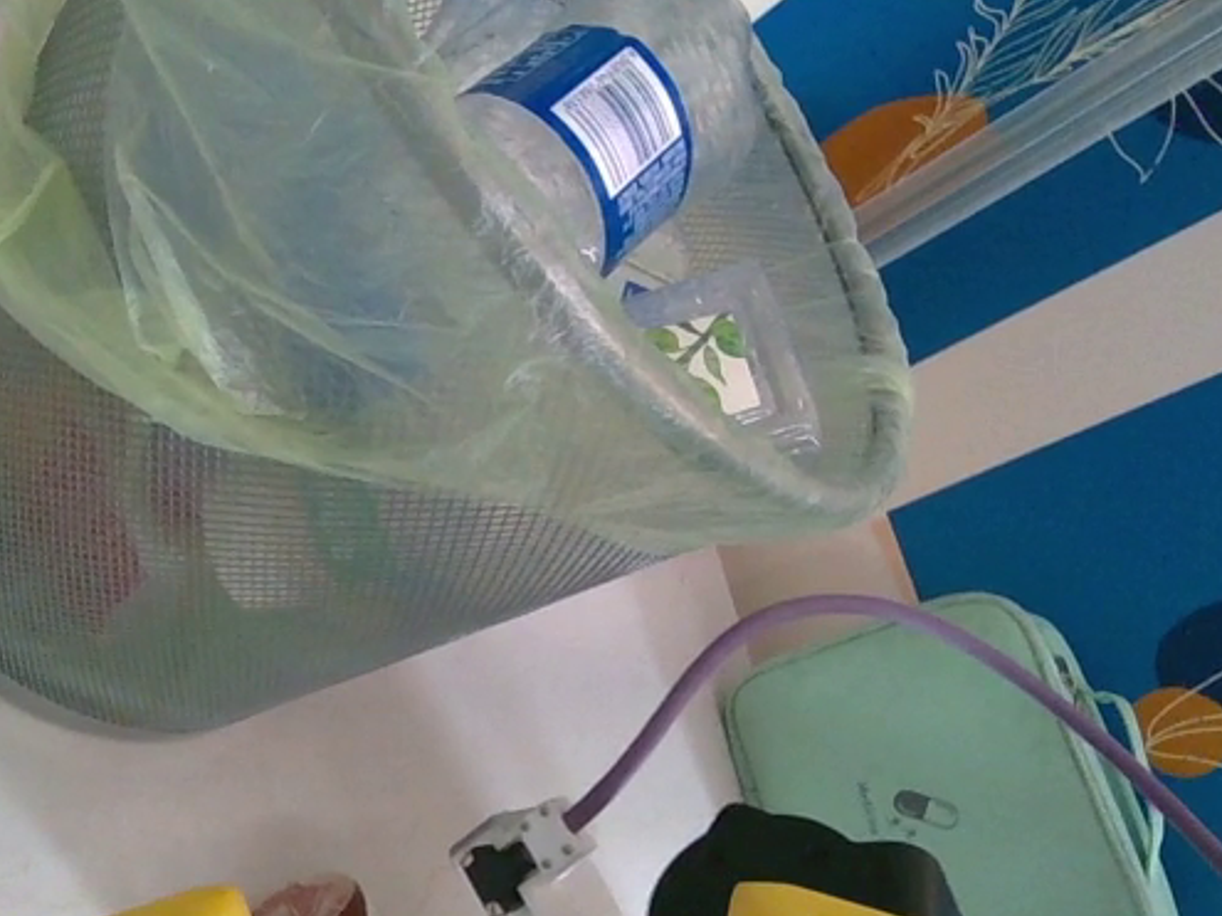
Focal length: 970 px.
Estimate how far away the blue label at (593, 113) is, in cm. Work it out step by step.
Real size ≈ 5.2 cm
Edge pixels: (540, 40), (667, 216)
Size in pixels = √((667 - 540)² + (216 - 40)²) = 217 px
Depth = focal length · real size / size in pixels = 970 · 5.2 / 217 = 23.2 cm
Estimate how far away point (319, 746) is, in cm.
45.1
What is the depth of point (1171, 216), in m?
0.707
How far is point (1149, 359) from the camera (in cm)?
70.6
